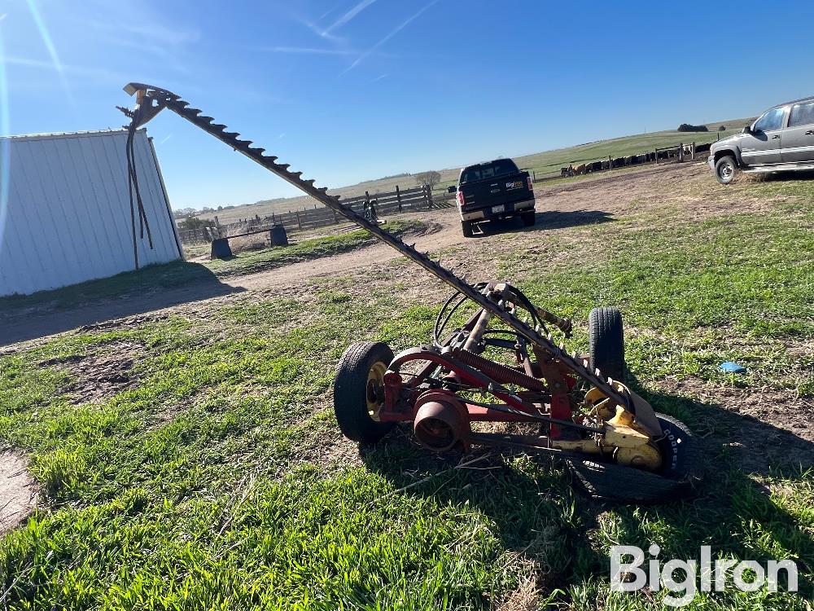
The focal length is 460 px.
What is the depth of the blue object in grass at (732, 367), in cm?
362.1
